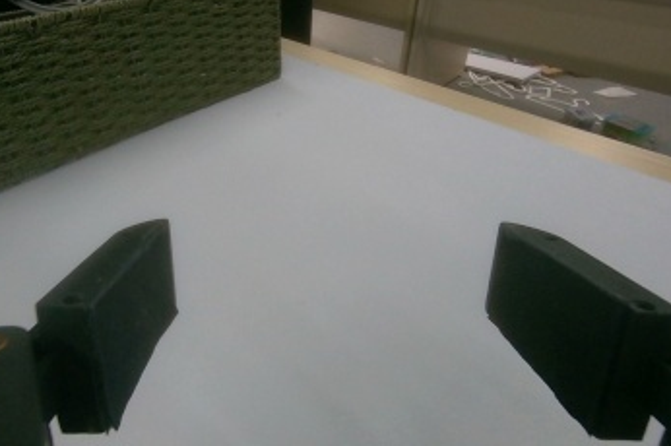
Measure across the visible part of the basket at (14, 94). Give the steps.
True span ≈ 11.5 cm
Opposite edges: (70, 10), (96, 149)
Span in the image = √((96 − 70)² + (149 − 10)²) = 141 px
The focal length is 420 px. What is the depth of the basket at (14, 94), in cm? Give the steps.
Depth = focal length × true span ÷ span in the image = 420 × 11.5 ÷ 141 = 34.3 cm
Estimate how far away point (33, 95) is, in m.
0.330
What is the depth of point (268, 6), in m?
0.461
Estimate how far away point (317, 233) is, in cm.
30.3
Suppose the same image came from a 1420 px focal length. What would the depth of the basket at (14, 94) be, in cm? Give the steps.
Depth = focal length × true span ÷ span in the image = 1420 × 11.5 ÷ 141 = 115.8 cm
